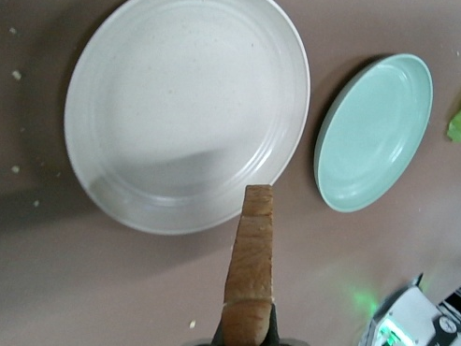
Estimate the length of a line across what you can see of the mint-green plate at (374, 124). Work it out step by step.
Real size ≈ 20.2 cm
Edge pixels: (333, 208), (410, 54)
Size in the image = √((410 - 333)² + (208 - 54)²) = 172 px
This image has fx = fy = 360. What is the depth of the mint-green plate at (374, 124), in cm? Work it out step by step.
Distance = focal length · real size / size in the image = 360 · 20.2 / 172 = 42.3 cm
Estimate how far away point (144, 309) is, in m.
0.370
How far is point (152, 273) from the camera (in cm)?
35.3
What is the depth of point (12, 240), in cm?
25.6
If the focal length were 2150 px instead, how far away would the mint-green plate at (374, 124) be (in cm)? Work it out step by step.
Distance = focal length · real size / size in the image = 2150 · 20.2 / 172 = 252.5 cm
